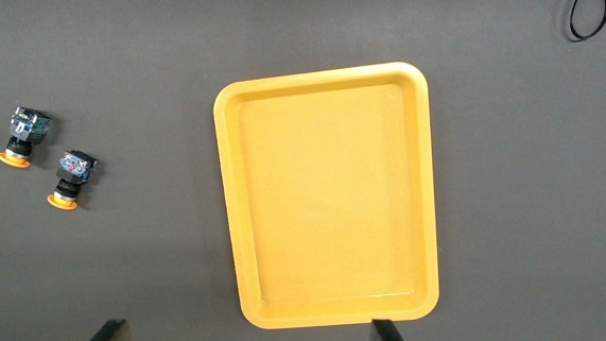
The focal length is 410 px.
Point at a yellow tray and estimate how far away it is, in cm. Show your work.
Pixel: (326, 150)
Edges: (318, 72), (339, 323)
Size in pixels = sqrt((339 - 318)^2 + (323 - 72)^2) = 252 px
Physical size: about 33.4 cm
Distance from the camera = focal length * physical size / size in pixels = 410 * 33.4 / 252 = 54.3 cm
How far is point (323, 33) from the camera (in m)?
0.52
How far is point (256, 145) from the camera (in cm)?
55.1
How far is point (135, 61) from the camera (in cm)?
55.3
